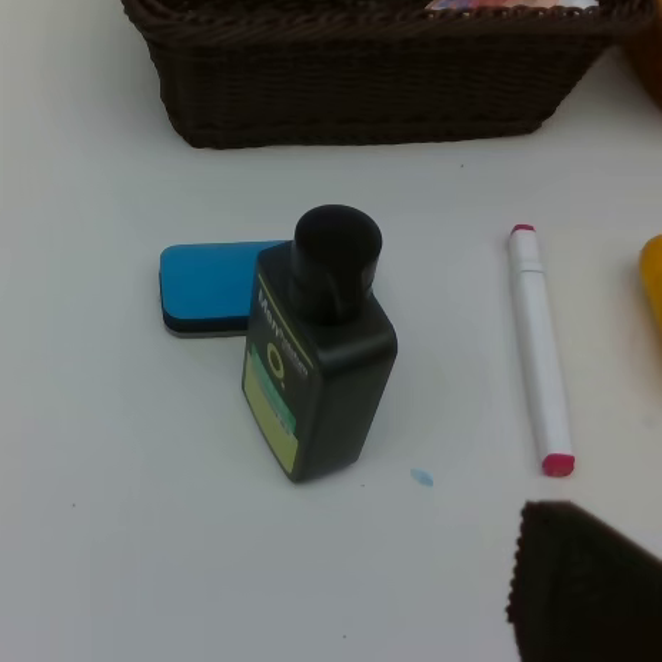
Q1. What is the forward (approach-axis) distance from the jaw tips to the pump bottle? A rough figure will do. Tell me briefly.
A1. Roughly 0.19 m ahead of the tips.

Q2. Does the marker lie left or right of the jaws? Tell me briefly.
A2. Easy: right.

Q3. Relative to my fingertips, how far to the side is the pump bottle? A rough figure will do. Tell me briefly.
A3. 0.04 m right, roughly.

